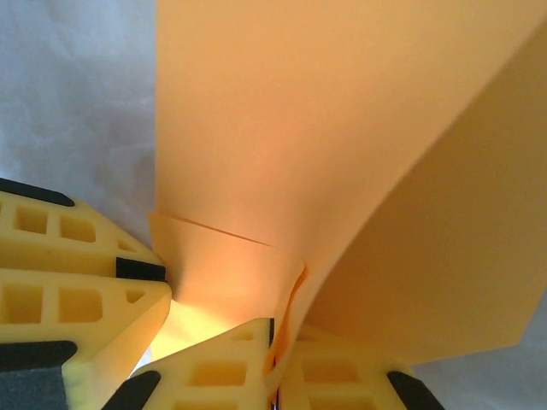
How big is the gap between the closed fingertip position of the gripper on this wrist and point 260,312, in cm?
0.8

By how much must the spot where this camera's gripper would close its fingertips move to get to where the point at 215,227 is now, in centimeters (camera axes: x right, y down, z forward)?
(-1.7, -3.0, 0.3)

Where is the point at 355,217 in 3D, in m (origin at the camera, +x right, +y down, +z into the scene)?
(0.019, 0.002, 0.077)

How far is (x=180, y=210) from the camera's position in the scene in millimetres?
101

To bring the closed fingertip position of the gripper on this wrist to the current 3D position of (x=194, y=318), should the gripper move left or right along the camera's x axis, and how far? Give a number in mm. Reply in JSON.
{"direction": "left", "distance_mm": 26}

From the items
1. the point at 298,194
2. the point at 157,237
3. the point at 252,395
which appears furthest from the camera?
the point at 157,237

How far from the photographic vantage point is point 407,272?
7.5 centimetres

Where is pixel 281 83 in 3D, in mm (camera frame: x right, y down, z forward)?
(2, -29, 77)

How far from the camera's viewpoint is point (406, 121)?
0.221 ft

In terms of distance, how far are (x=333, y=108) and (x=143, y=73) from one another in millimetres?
57

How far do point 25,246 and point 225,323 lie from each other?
0.058m

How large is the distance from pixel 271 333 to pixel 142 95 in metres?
0.076

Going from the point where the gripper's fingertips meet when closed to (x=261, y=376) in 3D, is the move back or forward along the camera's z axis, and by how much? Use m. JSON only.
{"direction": "back", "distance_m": 0.030}

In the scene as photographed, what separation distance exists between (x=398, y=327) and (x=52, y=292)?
0.082m

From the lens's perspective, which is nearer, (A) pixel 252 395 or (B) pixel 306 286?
(A) pixel 252 395

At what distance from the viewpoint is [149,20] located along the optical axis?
8.9 cm

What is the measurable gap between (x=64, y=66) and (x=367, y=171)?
102 mm

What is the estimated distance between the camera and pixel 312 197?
0.265ft

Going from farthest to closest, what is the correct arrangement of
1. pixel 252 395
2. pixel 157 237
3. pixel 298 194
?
1. pixel 157 237
2. pixel 298 194
3. pixel 252 395

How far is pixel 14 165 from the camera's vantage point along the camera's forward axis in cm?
13.5

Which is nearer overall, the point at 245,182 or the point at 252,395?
the point at 252,395

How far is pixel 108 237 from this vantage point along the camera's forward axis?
0.104m

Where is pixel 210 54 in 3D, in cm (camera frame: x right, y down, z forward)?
(-1.6, -3.8, 8.3)

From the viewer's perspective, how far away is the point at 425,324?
77mm

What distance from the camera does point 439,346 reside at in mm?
77

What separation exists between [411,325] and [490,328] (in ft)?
0.052

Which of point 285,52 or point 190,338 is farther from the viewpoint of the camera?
point 190,338
